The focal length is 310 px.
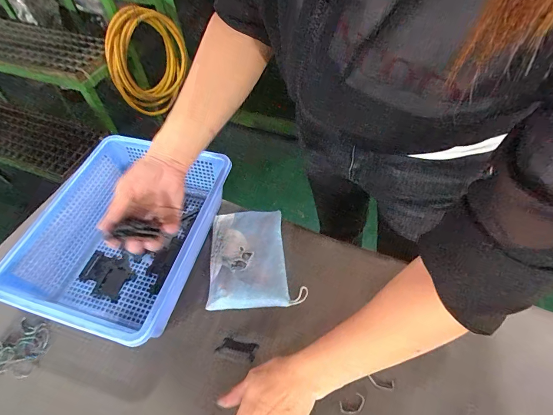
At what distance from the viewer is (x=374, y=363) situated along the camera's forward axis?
0.302 meters

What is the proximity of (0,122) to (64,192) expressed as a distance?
1414 millimetres

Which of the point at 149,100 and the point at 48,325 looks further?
the point at 149,100

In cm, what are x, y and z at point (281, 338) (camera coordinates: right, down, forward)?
(0.6, 18.3, 44.0)

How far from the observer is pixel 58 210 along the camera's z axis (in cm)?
46.2

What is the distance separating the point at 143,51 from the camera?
138.0cm

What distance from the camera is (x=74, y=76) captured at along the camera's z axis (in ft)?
3.588

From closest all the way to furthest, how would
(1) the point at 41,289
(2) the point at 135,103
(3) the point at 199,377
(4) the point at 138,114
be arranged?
(3) the point at 199,377
(1) the point at 41,289
(2) the point at 135,103
(4) the point at 138,114

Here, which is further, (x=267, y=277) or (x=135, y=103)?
(x=135, y=103)

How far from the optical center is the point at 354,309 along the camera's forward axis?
1.516ft

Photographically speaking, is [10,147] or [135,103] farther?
[10,147]

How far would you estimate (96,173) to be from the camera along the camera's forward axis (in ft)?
1.716

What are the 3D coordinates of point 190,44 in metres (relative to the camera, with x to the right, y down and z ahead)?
(-0.404, -0.763, 1.457)

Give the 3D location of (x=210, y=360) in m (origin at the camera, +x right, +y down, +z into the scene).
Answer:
(-0.090, 0.208, 0.421)

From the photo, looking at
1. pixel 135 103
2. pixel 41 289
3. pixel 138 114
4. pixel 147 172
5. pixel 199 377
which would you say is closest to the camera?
pixel 147 172

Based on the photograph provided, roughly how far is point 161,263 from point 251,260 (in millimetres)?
151

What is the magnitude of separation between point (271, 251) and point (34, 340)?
14.58 inches

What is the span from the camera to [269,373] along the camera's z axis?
36.4cm

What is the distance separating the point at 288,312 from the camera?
1.511 feet

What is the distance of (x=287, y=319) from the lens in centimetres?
45.6

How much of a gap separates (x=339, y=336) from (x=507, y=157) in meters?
0.219

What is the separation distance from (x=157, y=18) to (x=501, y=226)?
4.692ft

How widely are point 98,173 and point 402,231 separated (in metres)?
0.529
